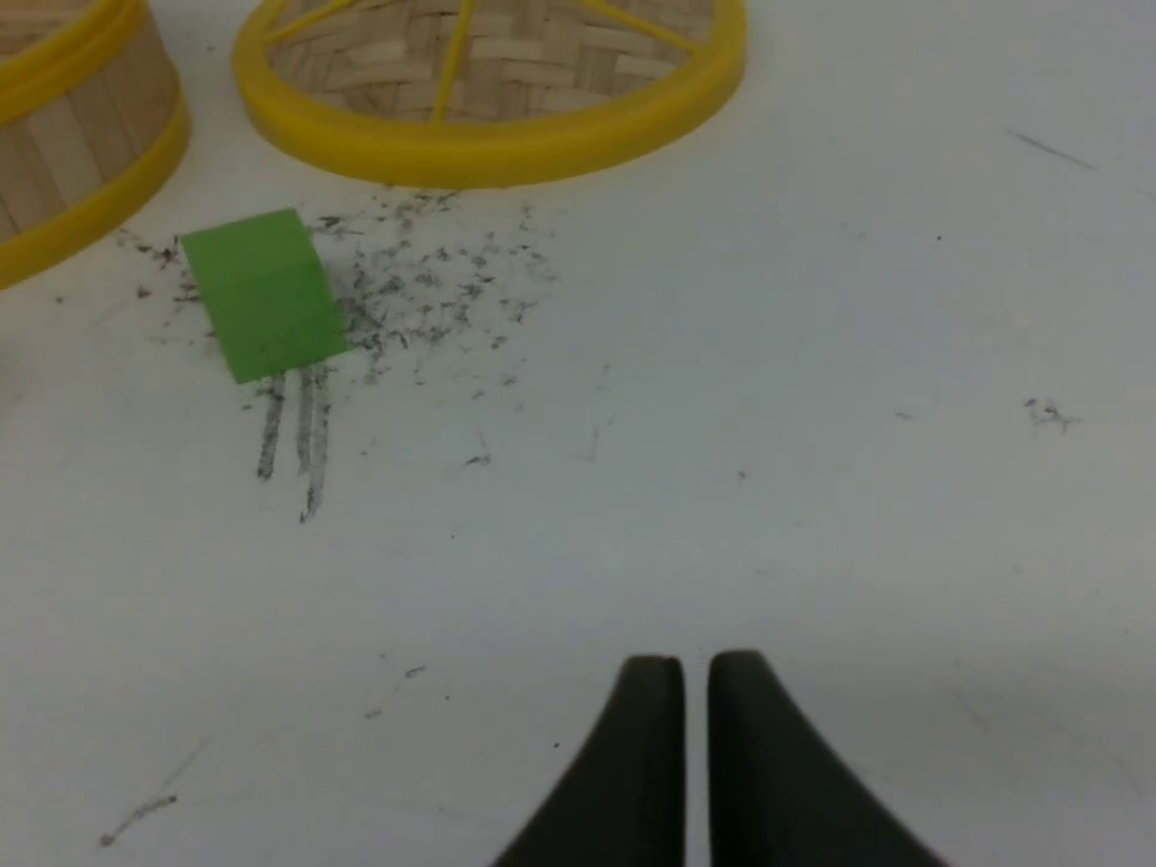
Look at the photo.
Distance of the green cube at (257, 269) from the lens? approximately 31.7 centimeters
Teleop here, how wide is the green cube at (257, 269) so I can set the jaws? approximately 3.5 centimeters
